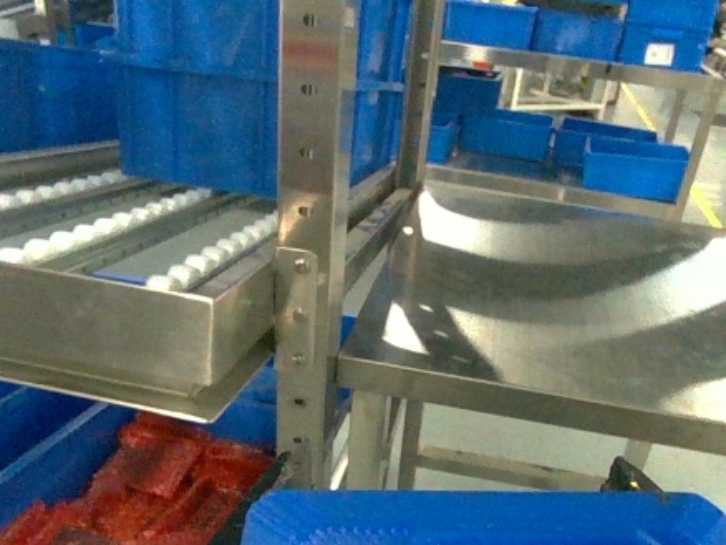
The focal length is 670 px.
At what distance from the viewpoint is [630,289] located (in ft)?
2.875

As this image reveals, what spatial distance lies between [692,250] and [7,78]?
1.032m

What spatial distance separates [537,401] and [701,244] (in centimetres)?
58.9

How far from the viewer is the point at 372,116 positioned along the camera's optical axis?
44.12 inches

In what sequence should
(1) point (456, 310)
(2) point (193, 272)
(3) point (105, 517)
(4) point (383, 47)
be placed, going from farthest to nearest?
(4) point (383, 47), (3) point (105, 517), (1) point (456, 310), (2) point (193, 272)

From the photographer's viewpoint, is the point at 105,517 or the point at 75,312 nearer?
the point at 75,312

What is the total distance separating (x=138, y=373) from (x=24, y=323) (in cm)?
9.1

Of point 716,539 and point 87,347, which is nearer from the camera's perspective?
point 716,539

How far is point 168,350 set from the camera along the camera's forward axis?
0.486 meters

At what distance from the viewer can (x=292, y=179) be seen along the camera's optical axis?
56.4 cm

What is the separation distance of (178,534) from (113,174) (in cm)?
53.0

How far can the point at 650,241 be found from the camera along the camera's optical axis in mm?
1056

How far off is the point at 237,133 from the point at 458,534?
0.931 metres

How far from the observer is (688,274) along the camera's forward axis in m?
0.941

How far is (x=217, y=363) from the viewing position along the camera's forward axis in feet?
1.629

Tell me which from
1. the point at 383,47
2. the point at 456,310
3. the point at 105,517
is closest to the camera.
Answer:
the point at 456,310

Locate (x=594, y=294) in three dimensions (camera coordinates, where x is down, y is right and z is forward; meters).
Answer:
(0.028, 0.298, 0.852)

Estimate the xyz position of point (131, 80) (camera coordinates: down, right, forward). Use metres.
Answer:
(-0.263, -0.317, 0.967)

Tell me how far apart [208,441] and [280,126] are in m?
0.718

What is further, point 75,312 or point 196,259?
point 196,259

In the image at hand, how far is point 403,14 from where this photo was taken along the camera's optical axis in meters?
1.152

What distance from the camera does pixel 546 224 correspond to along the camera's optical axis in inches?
42.87

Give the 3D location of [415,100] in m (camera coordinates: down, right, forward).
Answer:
(-0.286, 0.088, 1.147)
